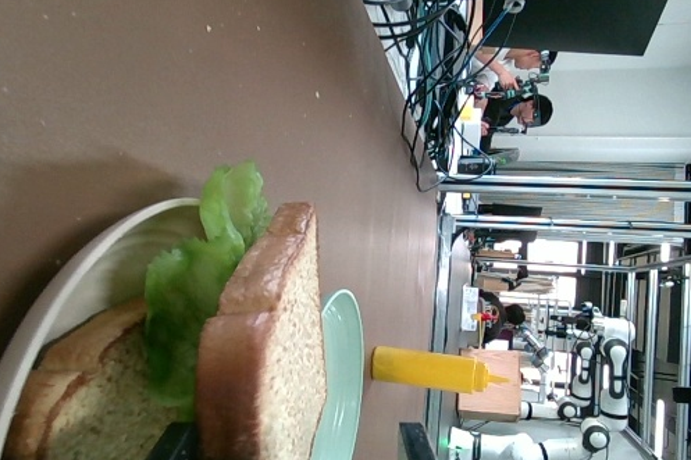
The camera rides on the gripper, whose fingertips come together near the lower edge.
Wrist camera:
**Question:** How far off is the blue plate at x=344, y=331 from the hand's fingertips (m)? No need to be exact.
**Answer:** Close to 0.34 metres.

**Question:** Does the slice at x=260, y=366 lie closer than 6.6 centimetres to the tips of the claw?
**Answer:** Yep.

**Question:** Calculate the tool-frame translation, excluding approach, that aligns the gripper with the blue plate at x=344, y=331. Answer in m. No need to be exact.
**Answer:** It's 0.02 metres right and 0.05 metres down in the gripper's frame.

